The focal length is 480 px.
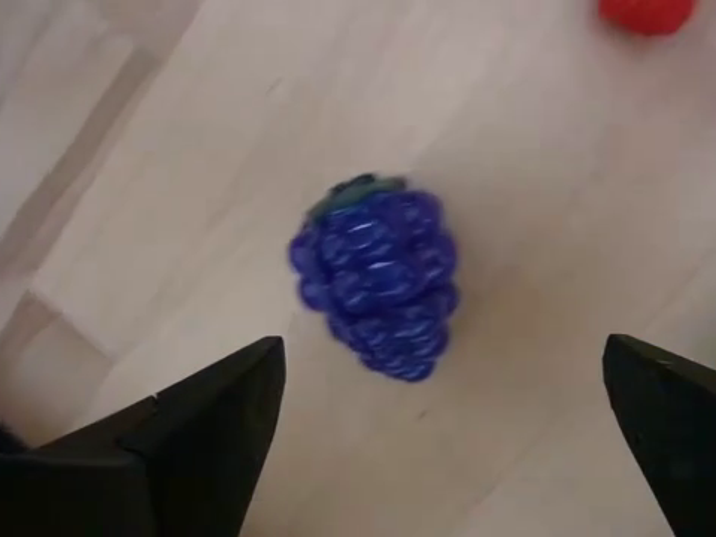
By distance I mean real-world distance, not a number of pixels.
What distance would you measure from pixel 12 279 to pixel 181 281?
0.065m

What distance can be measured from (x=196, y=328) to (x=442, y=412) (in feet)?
0.298

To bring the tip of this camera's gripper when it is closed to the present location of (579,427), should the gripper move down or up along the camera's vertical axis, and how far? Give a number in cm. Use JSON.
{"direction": "down", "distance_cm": 3.3}

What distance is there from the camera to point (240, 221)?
0.551ft

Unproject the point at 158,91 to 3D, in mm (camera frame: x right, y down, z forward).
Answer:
(-68, -60, 169)

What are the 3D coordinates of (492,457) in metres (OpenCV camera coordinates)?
(0.046, 0.064, 0.161)

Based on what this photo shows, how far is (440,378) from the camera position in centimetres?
16.1

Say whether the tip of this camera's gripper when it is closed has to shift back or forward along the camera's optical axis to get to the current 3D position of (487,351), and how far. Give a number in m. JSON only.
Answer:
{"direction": "forward", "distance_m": 0.049}

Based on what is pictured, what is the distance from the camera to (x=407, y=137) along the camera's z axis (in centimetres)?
15.6

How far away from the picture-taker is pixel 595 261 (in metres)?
0.150

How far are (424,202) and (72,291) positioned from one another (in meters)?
0.135

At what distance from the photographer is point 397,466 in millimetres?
166

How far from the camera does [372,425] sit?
0.546 ft

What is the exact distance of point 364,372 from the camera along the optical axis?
0.166m

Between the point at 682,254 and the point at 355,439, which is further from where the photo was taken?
the point at 355,439

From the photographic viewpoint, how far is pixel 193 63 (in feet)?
0.544

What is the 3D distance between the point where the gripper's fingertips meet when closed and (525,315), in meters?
0.060

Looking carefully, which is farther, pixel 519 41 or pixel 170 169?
pixel 170 169

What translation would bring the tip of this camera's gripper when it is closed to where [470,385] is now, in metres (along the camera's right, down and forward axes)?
(0.021, 0.019, 0.051)

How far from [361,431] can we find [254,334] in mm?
50

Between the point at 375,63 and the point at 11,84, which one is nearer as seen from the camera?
the point at 375,63

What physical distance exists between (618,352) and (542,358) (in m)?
0.065

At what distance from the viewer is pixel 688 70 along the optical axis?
141 millimetres

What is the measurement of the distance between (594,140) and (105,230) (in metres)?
0.168

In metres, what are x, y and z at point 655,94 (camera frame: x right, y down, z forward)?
(0.092, -0.054, 0.143)
